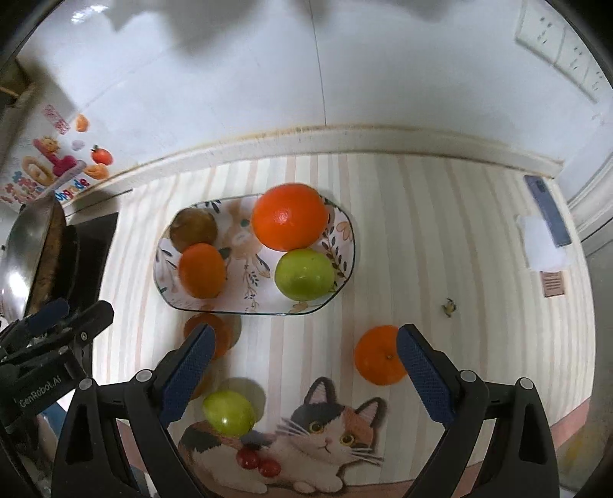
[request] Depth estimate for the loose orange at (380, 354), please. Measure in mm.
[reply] It's roughly 203 mm from the lens.
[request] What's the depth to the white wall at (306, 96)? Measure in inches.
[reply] Roughly 10.5 in.
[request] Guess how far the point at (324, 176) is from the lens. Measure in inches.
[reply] I'd estimate 13.3 in.
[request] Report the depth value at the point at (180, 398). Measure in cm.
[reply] Depth: 6.9 cm.
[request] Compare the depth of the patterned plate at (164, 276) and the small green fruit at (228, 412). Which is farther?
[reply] The patterned plate sits farther back.
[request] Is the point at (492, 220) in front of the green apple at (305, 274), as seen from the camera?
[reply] no
